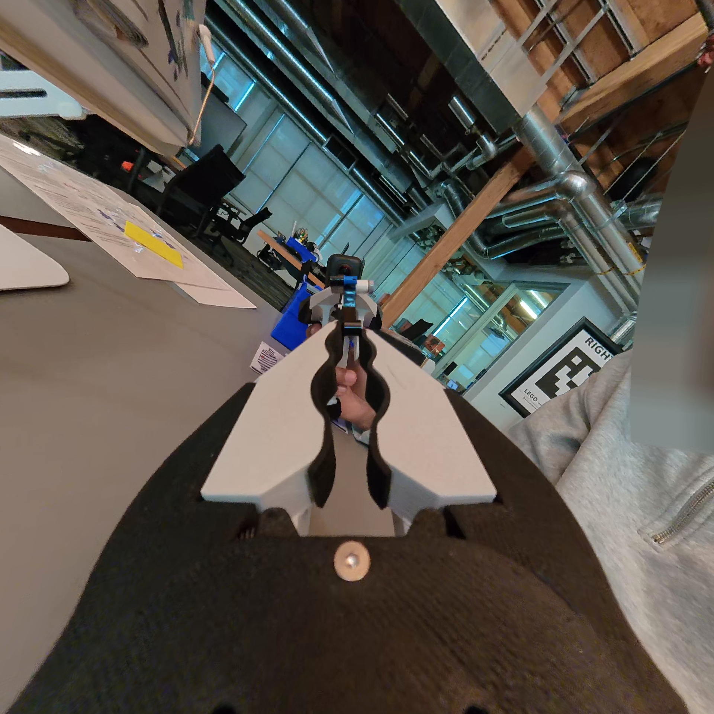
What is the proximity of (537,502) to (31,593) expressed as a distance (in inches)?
5.77

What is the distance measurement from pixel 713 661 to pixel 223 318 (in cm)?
55.3

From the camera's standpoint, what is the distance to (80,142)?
2409 millimetres

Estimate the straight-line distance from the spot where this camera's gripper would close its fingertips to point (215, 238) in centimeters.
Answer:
441.8

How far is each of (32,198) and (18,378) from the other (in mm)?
276

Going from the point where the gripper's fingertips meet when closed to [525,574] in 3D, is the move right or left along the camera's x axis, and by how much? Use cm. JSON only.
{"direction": "right", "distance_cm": 2.7}

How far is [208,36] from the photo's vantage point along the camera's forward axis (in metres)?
0.227

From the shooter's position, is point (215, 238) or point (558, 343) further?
point (215, 238)

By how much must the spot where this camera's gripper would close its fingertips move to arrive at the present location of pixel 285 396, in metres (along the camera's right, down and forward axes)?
(-0.022, 0.026, -0.062)

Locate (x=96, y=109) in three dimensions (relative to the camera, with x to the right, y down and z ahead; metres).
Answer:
(-0.138, -0.131, 0.159)

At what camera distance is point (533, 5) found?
7.684 ft

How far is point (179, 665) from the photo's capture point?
40 mm

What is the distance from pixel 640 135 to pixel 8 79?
391.4 centimetres

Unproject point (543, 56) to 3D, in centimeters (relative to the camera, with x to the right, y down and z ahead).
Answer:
(157.4, -253.0, 252.4)

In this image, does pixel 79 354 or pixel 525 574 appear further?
pixel 79 354

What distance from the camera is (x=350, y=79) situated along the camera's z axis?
3944 mm

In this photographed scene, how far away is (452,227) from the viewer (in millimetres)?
2902

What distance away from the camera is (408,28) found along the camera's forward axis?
3.012 meters

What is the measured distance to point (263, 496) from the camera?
0.064 meters

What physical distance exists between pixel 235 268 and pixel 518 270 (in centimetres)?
385.5

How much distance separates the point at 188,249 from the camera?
1.822 feet

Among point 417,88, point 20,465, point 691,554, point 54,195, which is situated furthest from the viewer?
point 417,88

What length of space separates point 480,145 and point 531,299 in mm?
2081

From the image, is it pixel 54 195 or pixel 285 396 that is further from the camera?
pixel 54 195

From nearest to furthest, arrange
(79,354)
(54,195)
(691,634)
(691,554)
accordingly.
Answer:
(79,354), (691,634), (691,554), (54,195)

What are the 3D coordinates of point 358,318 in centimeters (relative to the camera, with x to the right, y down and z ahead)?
(0.2, -3.5, 26.9)

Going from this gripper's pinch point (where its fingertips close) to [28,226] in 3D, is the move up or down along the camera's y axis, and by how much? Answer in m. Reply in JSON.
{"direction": "up", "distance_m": 0.095}
